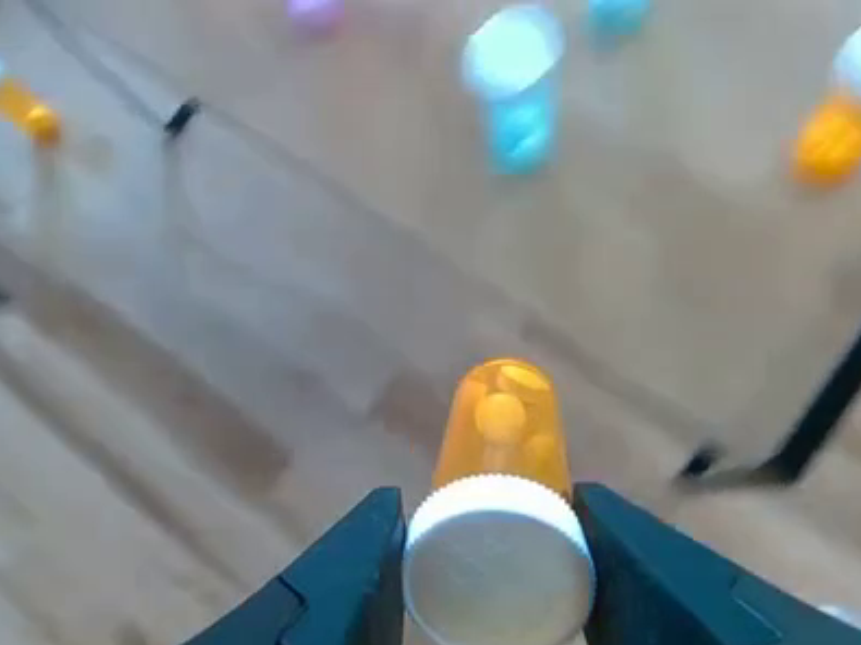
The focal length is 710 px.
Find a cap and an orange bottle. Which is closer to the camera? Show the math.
Cap: at (513, 51), depth ≈ 21.5 cm
Orange bottle: at (498, 563), depth ≈ 8.9 cm
Comparison: 8.9 < 21.5
Closer: orange bottle
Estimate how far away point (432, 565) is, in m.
0.089
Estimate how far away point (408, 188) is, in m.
0.282
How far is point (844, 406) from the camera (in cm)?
21.1
